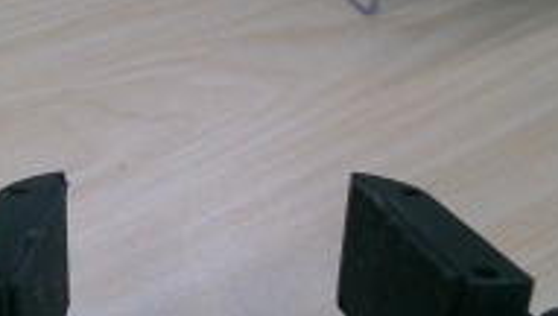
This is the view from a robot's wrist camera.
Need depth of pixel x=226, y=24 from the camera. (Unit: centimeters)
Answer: It's roughly 22.1 centimeters from the lens.
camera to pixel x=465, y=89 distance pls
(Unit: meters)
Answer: Roughly 0.216 meters.
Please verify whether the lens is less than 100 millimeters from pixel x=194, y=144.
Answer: Nope.
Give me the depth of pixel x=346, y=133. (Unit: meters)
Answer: Around 0.197 meters.
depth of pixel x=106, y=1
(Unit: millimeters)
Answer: Estimated at 221 millimeters.
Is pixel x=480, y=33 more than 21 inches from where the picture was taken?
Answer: Nope.
